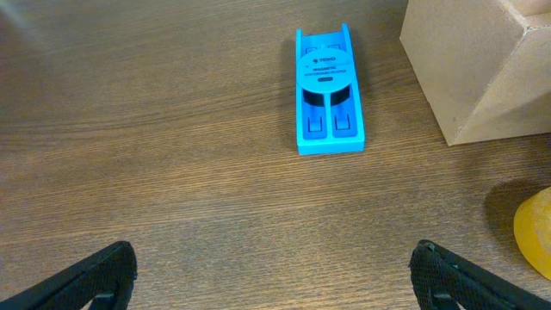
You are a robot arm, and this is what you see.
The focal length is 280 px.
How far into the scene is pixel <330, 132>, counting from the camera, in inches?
8.5

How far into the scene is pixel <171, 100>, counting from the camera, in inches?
11.5

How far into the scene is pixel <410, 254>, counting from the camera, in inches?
7.2

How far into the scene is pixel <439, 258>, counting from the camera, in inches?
3.1

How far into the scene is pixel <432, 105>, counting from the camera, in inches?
9.1

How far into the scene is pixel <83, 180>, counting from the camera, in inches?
10.2

